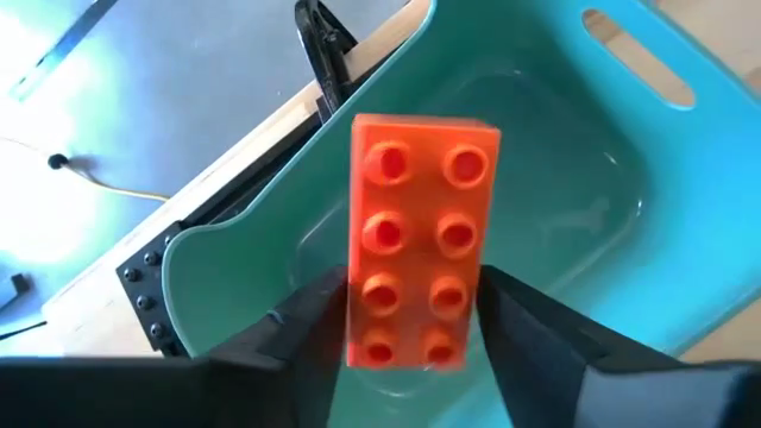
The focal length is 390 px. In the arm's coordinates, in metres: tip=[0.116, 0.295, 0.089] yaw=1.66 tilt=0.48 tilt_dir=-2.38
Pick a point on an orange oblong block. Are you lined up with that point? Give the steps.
Orange oblong block: at (423, 243)
Where the gripper would land: (418, 284)
Error right in the image ≈ 0.005 m
Error up in the image ≈ 0.013 m
Image right, in the arm's axes = (cos(yaw), sin(yaw)) = (cos(1.66), sin(1.66)) = (-0.089, 0.996)
Image up, in the arm's axes = (-sin(yaw), cos(yaw)) = (-0.996, -0.089)
Move = error right * image right + error up * image up = 0.005 * (-0.089, 0.996) + 0.013 * (-0.996, -0.089) = (-0.013, 0.004) m
Goal = tip + move = (0.116, 0.295) + (-0.013, 0.004) = (0.103, 0.299) m
Distance to move = sqrt((-0.013)^2 + 0.004^2) = 0.014 m
Lined up (within 0.02 m)? 0.014 < 0.02, so yes
